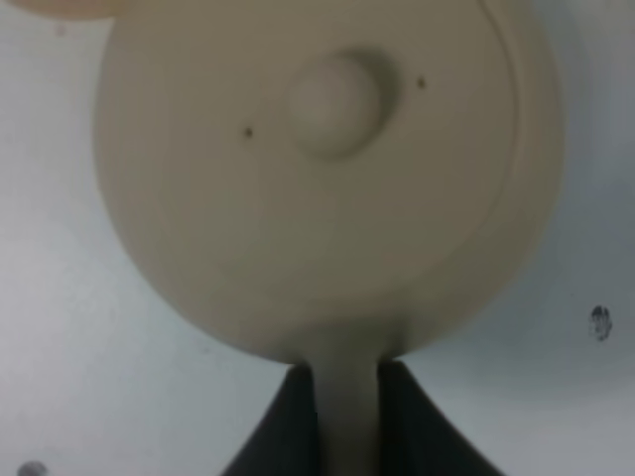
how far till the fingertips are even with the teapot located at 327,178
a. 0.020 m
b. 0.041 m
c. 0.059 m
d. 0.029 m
b.
